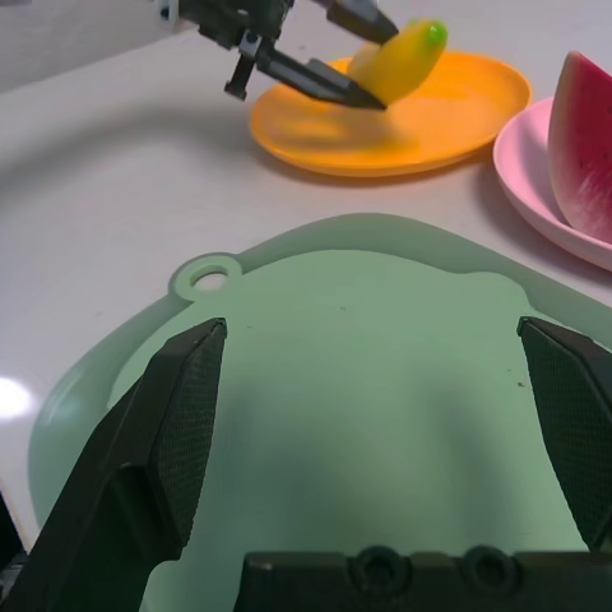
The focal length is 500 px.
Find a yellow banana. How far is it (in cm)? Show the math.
Location: (390, 70)
Edge pixels: (360, 84), (446, 40)
Apparent size = √((446 − 360)² + (84 − 40)²) = 97 px
True size ≈ 5.7 cm
Depth = focal length × true size ÷ apparent size = 500 × 5.7 ÷ 97 = 29.4 cm
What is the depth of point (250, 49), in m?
0.305
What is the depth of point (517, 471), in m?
0.166
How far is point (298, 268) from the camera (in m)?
0.265
